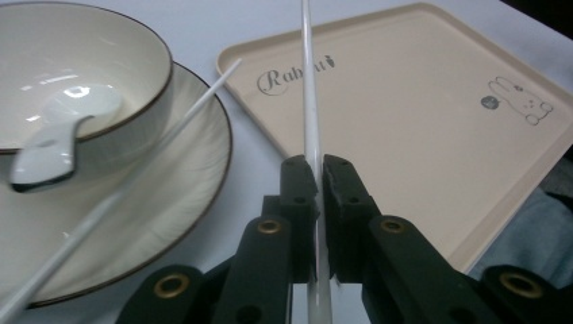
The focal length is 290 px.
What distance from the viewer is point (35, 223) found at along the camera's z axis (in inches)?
6.39

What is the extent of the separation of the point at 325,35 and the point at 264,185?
0.713 feet

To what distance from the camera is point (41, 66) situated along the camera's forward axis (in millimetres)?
178

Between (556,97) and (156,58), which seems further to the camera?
(556,97)

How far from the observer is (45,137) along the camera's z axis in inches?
4.27

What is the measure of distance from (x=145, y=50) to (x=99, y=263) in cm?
12.5

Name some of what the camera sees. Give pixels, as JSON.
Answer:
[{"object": "thin white chopstick", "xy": [308, 81]}]

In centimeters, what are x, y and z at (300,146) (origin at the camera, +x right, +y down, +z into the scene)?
(1.1, -1.3, 23.9)

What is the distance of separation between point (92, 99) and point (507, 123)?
0.388 metres

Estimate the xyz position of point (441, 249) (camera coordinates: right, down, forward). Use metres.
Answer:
(0.112, 0.063, 0.211)

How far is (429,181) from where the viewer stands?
9.70 inches

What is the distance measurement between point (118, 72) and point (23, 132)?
0.208 ft

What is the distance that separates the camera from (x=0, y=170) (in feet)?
0.396

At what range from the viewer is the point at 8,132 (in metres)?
0.166

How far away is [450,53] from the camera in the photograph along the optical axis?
0.382 metres

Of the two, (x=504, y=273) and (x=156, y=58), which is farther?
(x=156, y=58)

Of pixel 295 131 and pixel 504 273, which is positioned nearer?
pixel 504 273

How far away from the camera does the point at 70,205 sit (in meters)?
0.172
